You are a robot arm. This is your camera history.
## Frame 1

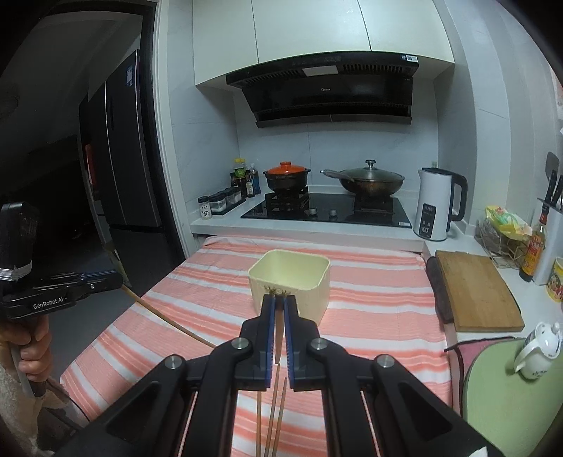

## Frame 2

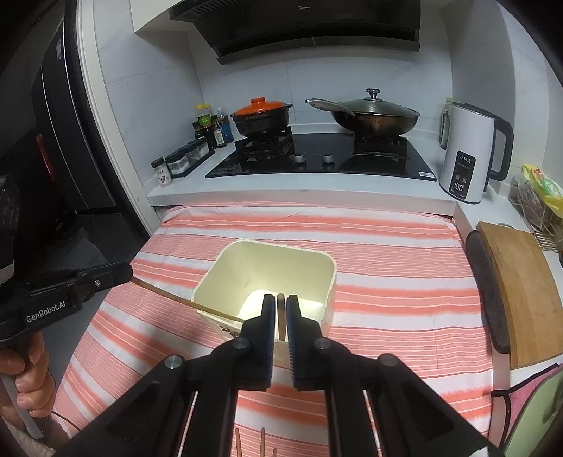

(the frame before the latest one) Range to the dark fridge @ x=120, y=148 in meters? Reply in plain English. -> I'd estimate 0.921 metres.
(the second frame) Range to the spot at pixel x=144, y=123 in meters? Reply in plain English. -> 0.635 metres or so.
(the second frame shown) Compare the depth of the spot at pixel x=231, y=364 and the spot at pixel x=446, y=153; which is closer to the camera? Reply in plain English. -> The spot at pixel x=231, y=364, it seems.
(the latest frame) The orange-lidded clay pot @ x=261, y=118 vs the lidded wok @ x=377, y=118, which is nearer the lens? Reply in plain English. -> The nearer one is the lidded wok.
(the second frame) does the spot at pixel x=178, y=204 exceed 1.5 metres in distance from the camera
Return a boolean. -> False
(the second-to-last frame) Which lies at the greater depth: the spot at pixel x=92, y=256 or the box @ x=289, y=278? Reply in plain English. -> It would be the spot at pixel x=92, y=256.
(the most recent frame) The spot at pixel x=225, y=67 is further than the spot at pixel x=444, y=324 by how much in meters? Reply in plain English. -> Roughly 0.539 metres.
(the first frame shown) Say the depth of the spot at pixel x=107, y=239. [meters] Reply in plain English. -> That's 2.126 metres.
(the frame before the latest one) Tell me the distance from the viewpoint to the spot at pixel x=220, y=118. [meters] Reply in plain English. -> Around 1.109 metres.
